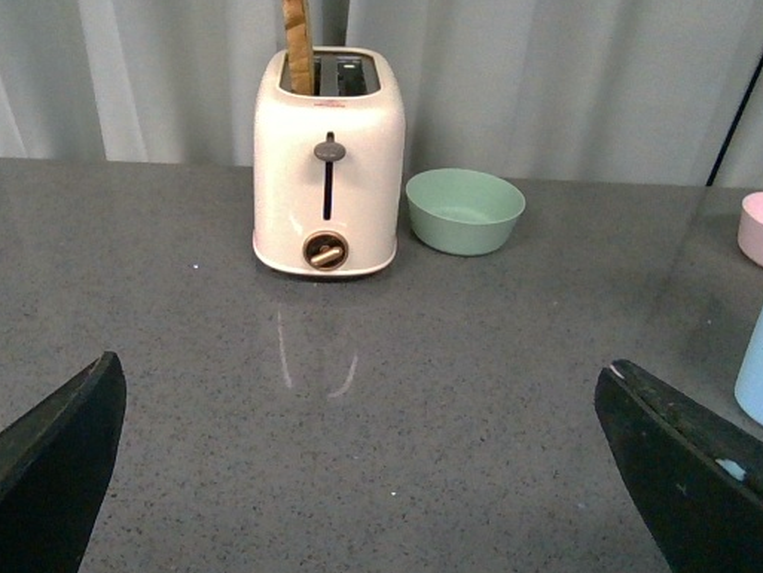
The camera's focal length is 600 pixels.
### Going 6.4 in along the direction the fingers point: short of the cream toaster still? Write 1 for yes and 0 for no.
1

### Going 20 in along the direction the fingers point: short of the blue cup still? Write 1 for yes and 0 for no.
0

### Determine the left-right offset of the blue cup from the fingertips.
Right: 12.1 in.

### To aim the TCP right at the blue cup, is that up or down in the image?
Down.

